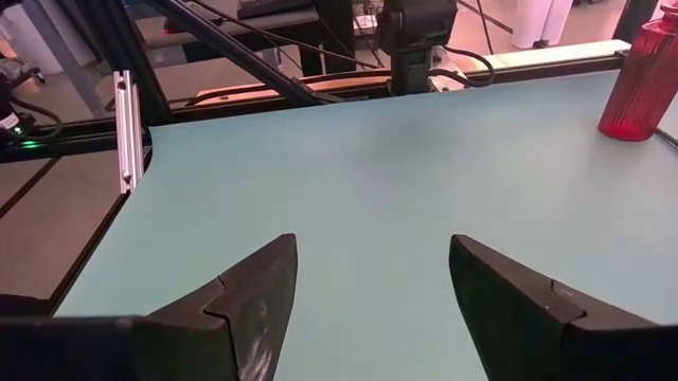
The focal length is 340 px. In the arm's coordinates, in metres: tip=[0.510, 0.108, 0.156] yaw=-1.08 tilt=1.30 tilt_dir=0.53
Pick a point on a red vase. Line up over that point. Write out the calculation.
Red vase: at (646, 86)
Where the gripper would land: below the picture
Error right in the picture ≈ 0.295 m
Error up in the picture ≈ 0.269 m
Picture right, in the arm's axes = (cos(yaw), sin(yaw)) = (cos(-1.08), sin(-1.08)) = (0.471, -0.882)
Picture up, in the arm's axes = (-sin(yaw), cos(yaw)) = (0.882, 0.471)
Move = error right * picture right + error up * picture up = 0.295 * (0.471, -0.882) + 0.269 * (0.882, 0.471) = (0.376, -0.133) m
Target = tip + move = (0.510, 0.108) + (0.376, -0.133) = (0.886, -0.025) m
Length of the move = sqrt(0.376^2 + (-0.133)^2) = 0.399 m
Lined up already (within 0.02 m)? 0.399 >= 0.02, so no
